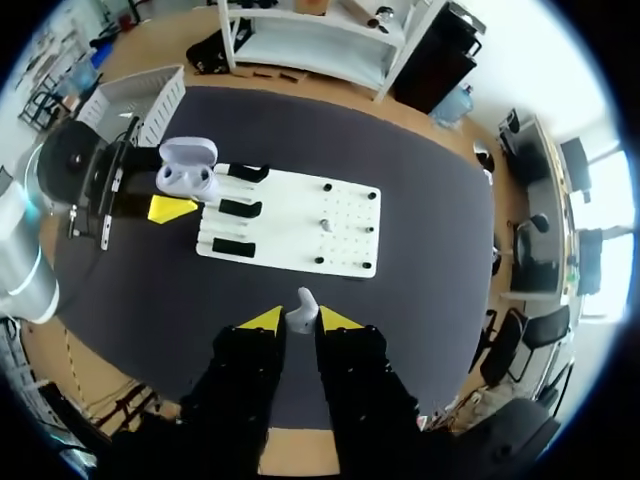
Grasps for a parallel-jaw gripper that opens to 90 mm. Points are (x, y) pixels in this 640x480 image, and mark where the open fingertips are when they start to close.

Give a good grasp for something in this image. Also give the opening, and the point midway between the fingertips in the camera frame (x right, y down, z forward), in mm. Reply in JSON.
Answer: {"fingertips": [[234, 262], [238, 234]], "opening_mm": 42, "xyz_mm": [-109, 23, 310]}

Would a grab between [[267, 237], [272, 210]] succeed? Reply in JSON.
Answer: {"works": false, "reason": "slips"}

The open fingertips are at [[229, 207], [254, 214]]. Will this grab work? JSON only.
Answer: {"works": false, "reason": "too_narrow"}

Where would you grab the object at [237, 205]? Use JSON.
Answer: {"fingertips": [[239, 224], [244, 197]]}

